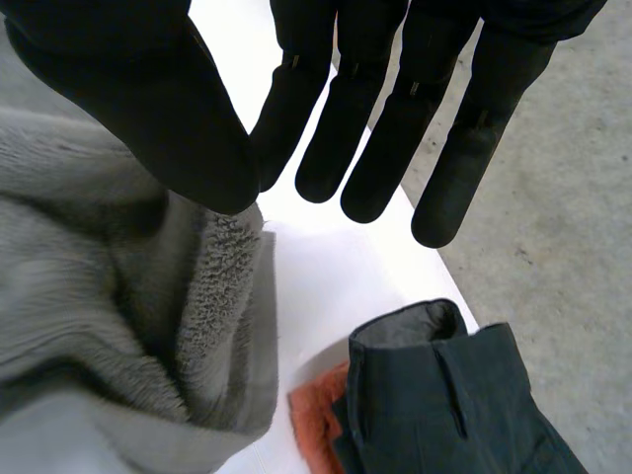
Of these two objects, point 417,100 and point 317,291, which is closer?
point 417,100

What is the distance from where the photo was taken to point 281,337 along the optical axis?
12.58 inches

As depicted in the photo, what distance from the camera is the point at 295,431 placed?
0.277 metres

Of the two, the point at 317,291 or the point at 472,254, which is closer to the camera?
the point at 317,291

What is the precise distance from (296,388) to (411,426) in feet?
0.373

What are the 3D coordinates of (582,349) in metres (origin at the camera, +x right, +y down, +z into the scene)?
(0.370, 0.158, 0.528)

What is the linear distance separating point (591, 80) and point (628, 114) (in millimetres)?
59

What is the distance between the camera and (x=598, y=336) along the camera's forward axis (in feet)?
1.683

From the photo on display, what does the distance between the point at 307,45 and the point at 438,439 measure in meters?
0.203

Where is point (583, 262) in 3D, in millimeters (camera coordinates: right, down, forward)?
(357, 37, 508)

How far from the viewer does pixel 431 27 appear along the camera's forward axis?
10.8 cm

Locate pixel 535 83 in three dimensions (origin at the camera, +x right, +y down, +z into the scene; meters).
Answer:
(0.292, -0.197, 0.505)

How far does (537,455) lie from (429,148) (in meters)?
0.433

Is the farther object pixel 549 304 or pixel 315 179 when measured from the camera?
pixel 549 304

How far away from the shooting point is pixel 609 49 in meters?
0.455

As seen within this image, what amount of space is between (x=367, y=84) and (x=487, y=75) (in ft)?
0.124

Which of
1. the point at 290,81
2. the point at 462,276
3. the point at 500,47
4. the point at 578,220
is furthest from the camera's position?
the point at 462,276

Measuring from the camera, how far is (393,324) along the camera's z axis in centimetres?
32.0

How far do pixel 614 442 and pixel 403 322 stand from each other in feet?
1.440

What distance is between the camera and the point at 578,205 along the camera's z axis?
0.501 m

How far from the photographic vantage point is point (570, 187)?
50.3cm

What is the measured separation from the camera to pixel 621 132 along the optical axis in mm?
461

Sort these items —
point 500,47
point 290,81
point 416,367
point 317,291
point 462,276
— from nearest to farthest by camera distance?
1. point 500,47
2. point 290,81
3. point 416,367
4. point 317,291
5. point 462,276
